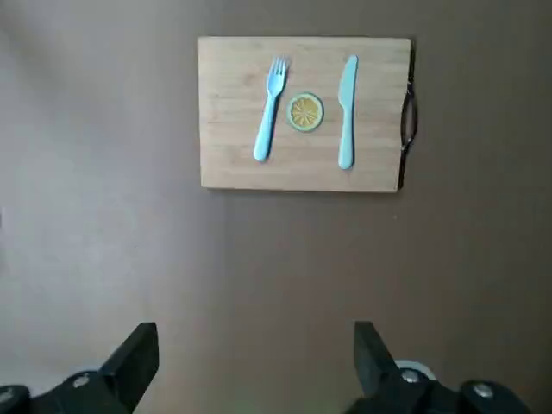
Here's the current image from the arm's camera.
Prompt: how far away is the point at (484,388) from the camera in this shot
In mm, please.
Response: 90 mm

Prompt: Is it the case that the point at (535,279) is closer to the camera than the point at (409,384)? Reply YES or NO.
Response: NO

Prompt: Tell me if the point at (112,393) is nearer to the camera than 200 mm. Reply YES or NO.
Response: YES

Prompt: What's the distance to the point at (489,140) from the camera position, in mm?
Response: 545 mm

